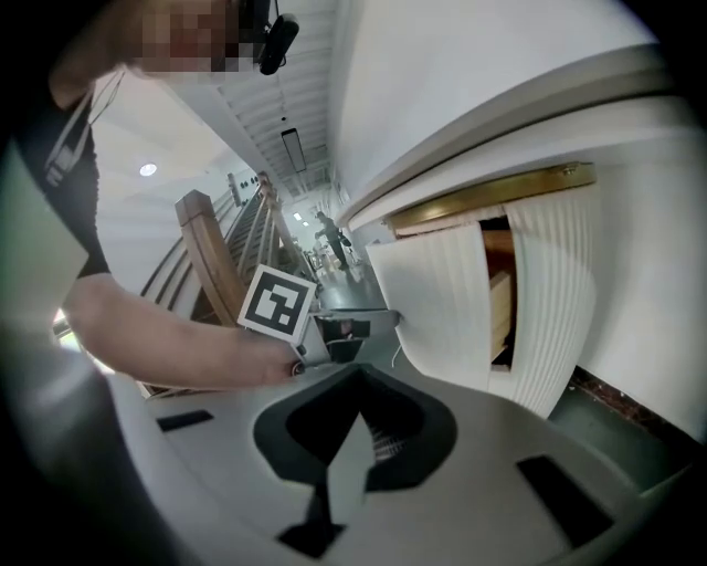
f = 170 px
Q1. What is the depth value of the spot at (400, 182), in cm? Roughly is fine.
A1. The depth is 11 cm.

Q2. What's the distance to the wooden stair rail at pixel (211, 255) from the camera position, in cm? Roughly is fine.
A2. 67 cm.

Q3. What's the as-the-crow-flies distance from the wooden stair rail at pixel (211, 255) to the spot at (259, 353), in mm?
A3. My estimate is 839 mm.

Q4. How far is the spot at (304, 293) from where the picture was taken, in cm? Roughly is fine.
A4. That's 16 cm.

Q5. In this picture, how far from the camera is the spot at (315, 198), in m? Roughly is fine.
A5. The camera is 4.30 m from the spot at (315, 198).

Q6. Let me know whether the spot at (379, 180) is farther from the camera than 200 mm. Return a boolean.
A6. false

